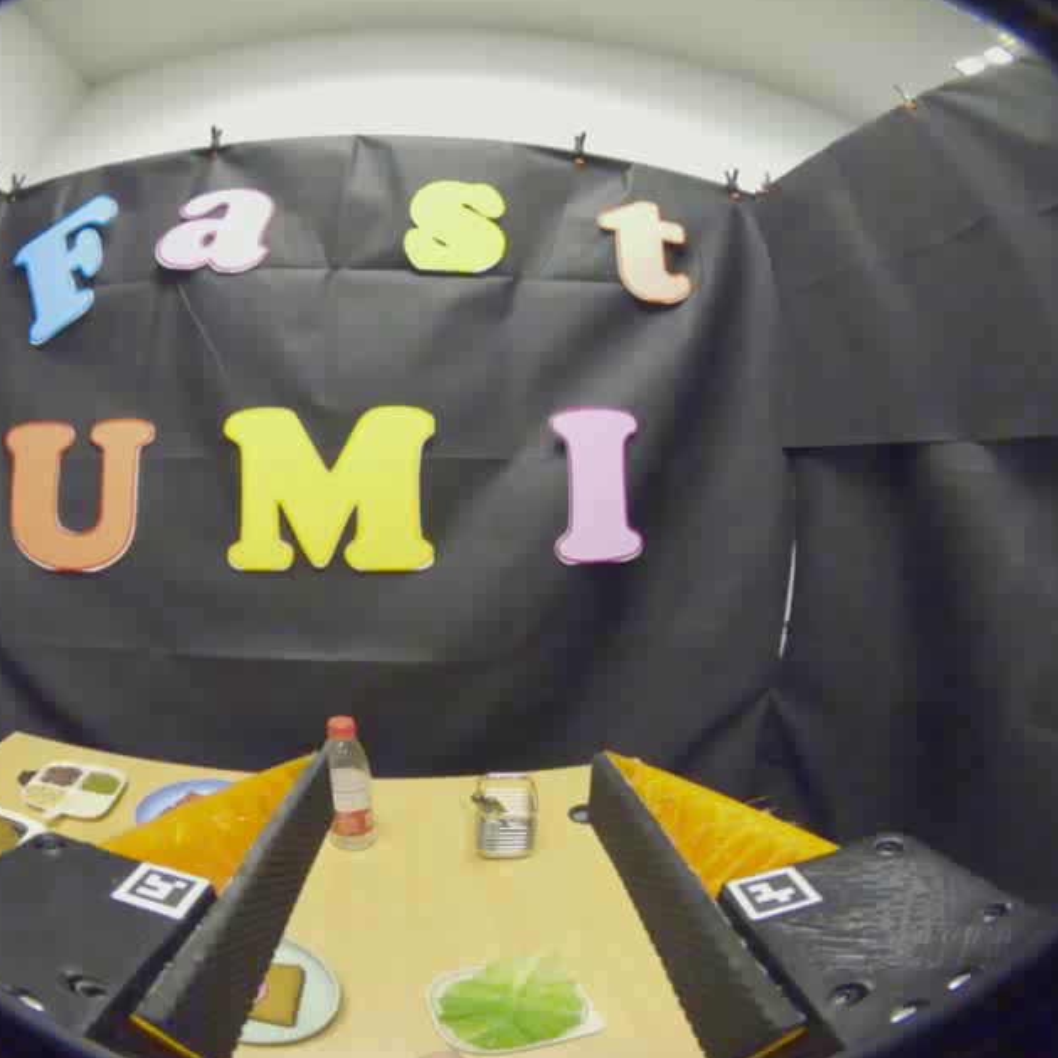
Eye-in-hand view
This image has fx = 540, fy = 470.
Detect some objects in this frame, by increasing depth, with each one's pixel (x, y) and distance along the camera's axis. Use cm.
- plastic bottle: [352, 826]; 55.7 cm
- orange letter: [36, 449]; 74.6 cm
- pink letter: [222, 231]; 79.9 cm
- yellow letter: [454, 231]; 88.0 cm
- yellow letter: [374, 480]; 88.7 cm
- orange letter: [643, 238]; 91.7 cm
- pink letter: [599, 530]; 92.8 cm

